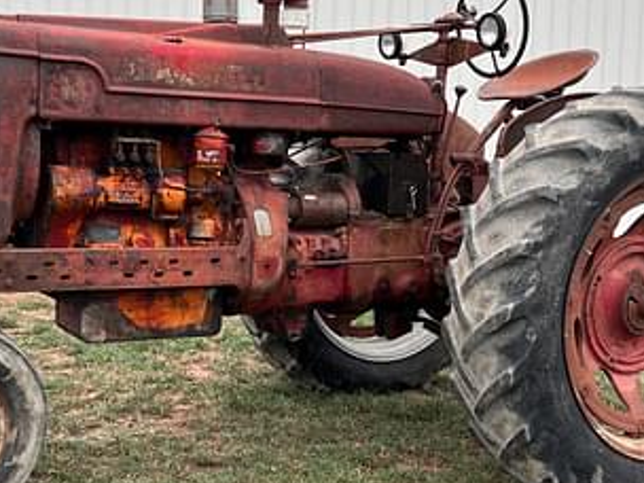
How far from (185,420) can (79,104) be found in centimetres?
164

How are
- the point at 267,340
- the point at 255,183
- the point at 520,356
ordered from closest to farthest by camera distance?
the point at 520,356, the point at 255,183, the point at 267,340

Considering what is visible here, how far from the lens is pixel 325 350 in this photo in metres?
4.99

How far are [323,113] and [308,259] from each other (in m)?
0.50

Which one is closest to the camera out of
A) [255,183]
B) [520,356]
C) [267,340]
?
[520,356]

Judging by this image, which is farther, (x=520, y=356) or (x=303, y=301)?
(x=303, y=301)

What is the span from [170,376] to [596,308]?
2.25 m

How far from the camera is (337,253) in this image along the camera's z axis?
4.00 metres

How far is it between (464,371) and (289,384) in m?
1.98

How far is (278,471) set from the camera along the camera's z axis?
12.8 feet

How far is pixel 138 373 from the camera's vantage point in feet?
17.5

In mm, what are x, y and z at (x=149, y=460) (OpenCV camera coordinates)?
(-594, 754, 4002)

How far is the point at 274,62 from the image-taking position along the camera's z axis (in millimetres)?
3802

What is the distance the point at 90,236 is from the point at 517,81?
1622 millimetres

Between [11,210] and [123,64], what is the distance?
0.54 metres

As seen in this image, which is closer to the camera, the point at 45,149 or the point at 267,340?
the point at 45,149

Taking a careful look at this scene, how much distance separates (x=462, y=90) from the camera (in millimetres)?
4391

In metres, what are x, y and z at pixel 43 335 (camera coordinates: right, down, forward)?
(-1.48, 0.50, 6.18)

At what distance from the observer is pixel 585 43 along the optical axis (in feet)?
39.3

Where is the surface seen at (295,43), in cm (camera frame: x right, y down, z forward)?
(-10, -72, 420)

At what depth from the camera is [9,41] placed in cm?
328

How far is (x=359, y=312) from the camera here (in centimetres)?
429

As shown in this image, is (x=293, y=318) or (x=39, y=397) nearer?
(x=39, y=397)
